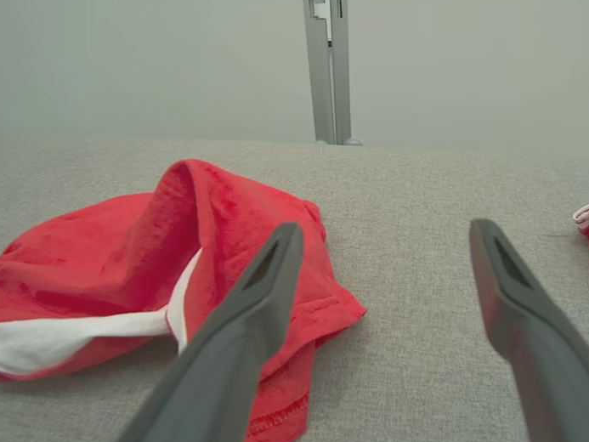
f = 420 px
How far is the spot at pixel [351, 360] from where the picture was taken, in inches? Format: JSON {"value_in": 9.5}
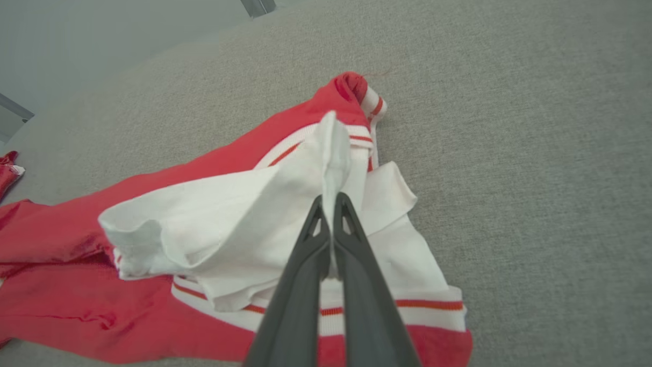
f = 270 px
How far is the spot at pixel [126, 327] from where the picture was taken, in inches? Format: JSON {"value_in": 6.9}
